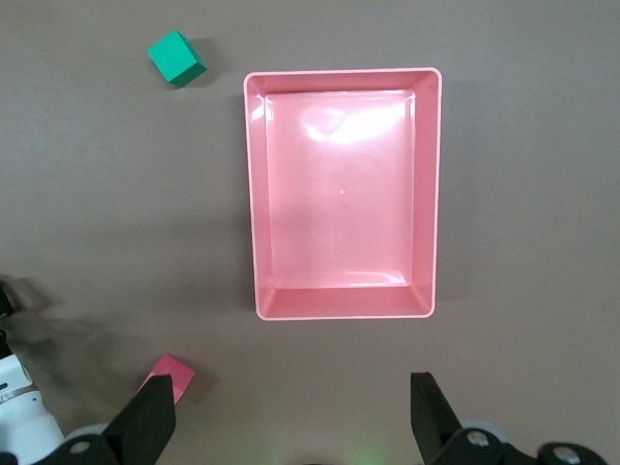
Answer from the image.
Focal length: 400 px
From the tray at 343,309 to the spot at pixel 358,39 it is 383 mm.
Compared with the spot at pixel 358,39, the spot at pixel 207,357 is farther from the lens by 110 mm.
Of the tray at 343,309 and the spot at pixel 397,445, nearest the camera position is the tray at 343,309.
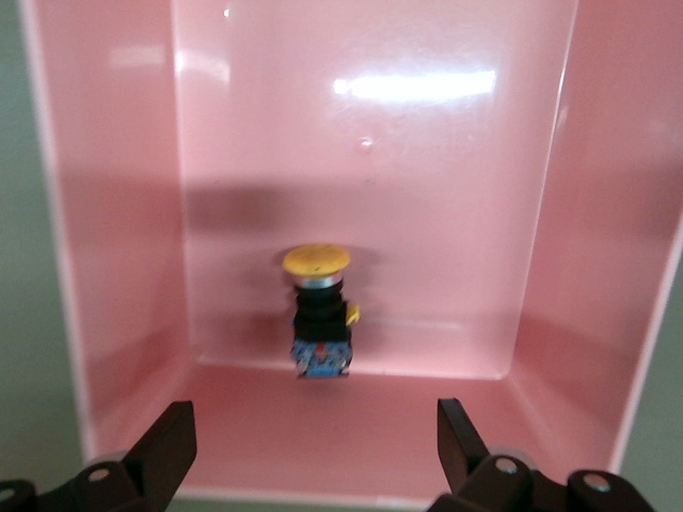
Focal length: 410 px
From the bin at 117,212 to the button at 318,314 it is 118 mm.
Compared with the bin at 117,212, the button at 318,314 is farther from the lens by 51 mm.
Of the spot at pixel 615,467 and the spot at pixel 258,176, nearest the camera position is the spot at pixel 615,467.
